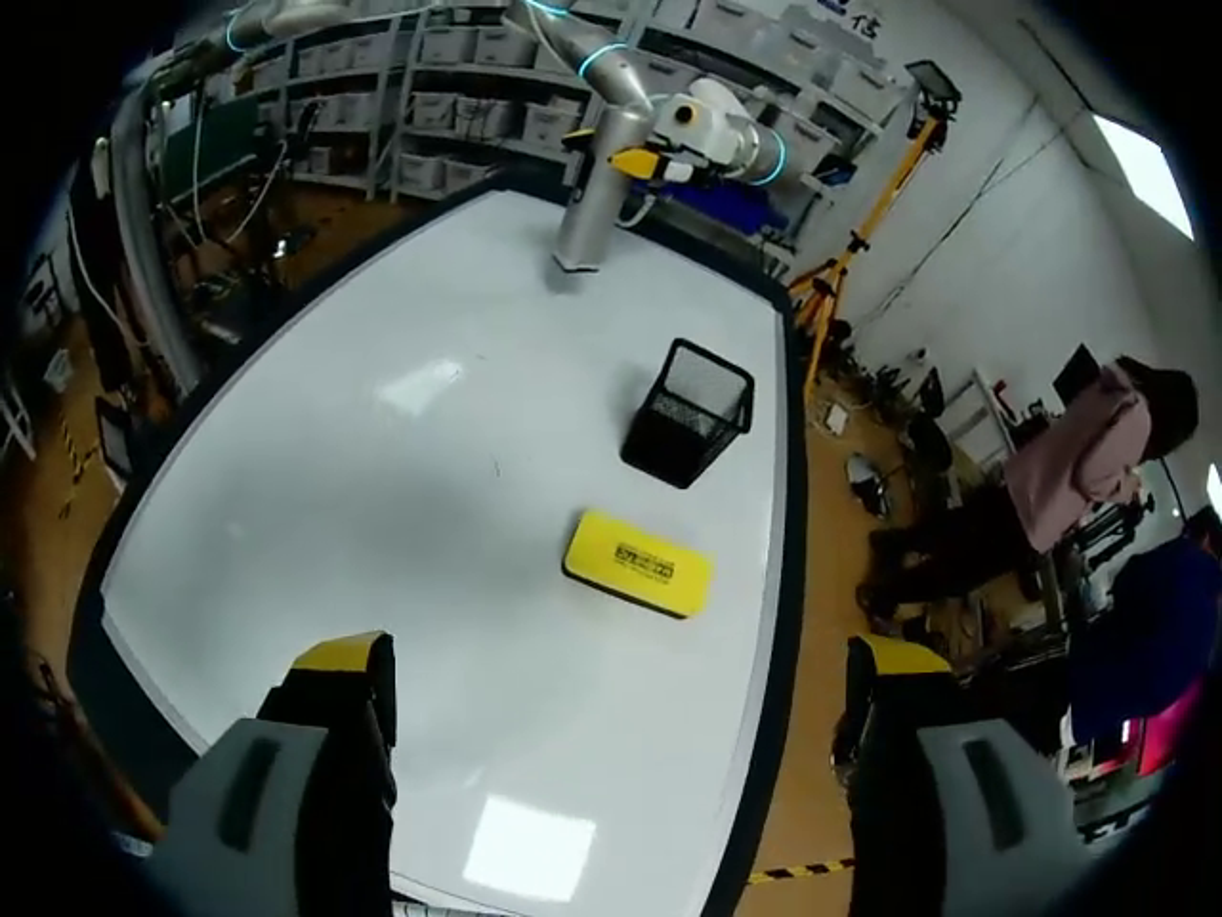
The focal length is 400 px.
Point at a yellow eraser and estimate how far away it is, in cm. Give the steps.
Location: (617, 558)
Endpoints: (571, 539), (708, 594)
Size in the image = √((708 - 571)² + (594 - 539)²) = 148 px
Actual size ≈ 11.2 cm
Distance = focal length · actual size / size in the image = 400 · 11.2 / 148 = 30.3 cm
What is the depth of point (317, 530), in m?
0.239
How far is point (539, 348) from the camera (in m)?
0.408
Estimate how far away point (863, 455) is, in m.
1.922
